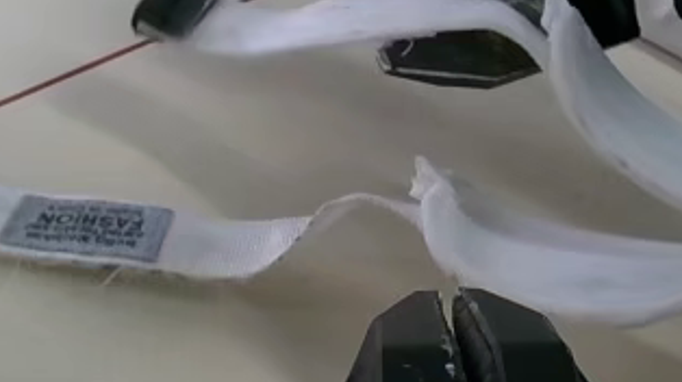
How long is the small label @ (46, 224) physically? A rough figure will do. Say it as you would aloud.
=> Four centimetres
